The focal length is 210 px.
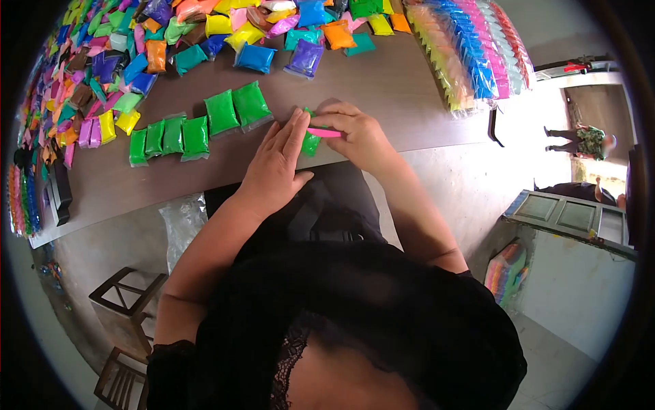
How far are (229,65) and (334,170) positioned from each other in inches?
12.10

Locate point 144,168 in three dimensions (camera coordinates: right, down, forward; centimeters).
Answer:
(-33.1, -5.5, 27.5)

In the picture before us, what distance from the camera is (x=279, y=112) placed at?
322 mm

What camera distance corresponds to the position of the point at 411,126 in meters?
0.369

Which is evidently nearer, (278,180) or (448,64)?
(278,180)

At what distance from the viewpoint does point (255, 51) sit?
27.9 centimetres

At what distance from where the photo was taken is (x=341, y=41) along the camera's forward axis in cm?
29.3

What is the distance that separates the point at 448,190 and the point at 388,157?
111.0 centimetres

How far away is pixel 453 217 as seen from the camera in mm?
1218

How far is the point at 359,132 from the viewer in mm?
279

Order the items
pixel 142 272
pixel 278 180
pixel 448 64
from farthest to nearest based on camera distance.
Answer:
pixel 142 272
pixel 448 64
pixel 278 180

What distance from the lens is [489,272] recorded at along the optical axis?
4.297 ft

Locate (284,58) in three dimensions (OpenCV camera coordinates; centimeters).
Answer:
(-7.3, -25.0, 31.0)

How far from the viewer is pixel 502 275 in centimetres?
118.3

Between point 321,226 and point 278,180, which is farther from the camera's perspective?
point 321,226

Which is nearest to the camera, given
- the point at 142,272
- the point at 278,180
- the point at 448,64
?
the point at 278,180

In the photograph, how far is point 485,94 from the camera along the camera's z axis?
0.272m

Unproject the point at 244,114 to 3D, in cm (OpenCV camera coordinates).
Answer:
(-13.0, -13.7, 30.6)

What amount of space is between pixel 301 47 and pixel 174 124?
0.819 feet

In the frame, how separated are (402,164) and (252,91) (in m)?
0.265

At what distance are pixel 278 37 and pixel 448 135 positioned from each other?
410 millimetres

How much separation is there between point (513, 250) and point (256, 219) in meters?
1.953
